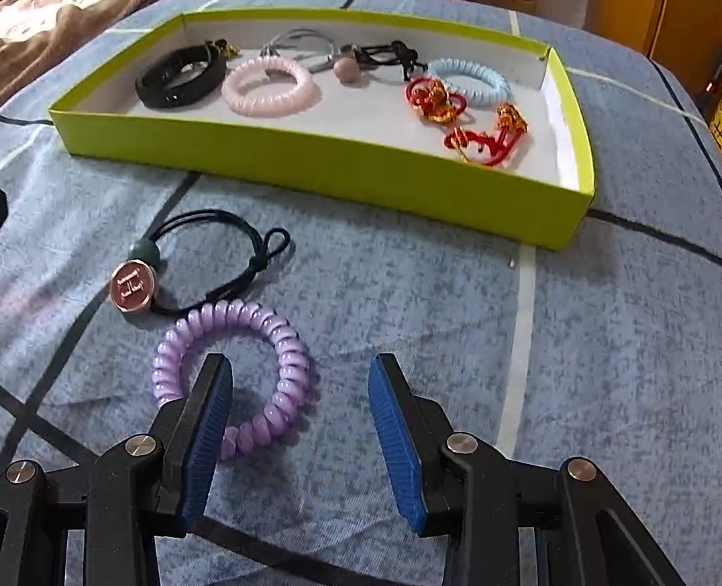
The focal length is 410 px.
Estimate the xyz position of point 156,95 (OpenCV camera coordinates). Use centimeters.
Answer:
(-12.1, -11.9, 20.6)

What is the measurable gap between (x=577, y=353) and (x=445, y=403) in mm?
54

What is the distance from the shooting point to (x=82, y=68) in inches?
10.43

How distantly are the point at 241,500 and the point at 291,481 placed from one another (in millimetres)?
16

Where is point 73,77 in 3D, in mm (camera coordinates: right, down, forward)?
(-242, -186, 256)

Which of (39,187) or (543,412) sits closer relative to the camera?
(543,412)

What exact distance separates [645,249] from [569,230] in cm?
5.5

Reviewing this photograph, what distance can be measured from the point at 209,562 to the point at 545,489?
90 millimetres

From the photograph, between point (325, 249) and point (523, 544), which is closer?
point (523, 544)

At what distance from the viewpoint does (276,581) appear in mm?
93

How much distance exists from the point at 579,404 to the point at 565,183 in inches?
3.89

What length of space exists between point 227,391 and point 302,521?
0.144 ft

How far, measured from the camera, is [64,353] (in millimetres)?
125

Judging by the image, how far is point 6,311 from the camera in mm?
133

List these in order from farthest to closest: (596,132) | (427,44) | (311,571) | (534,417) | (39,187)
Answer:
(427,44) → (596,132) → (39,187) → (534,417) → (311,571)

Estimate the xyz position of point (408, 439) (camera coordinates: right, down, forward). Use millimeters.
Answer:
(11, 31, 84)

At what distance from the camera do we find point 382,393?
0.353ft

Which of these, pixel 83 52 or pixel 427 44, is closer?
pixel 427 44

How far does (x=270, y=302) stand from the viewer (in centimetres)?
14.4

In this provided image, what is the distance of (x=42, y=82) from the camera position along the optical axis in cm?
25.8

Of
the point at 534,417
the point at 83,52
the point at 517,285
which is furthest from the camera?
the point at 83,52

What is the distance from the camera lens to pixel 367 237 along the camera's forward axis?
0.16m

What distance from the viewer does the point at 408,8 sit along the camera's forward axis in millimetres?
306
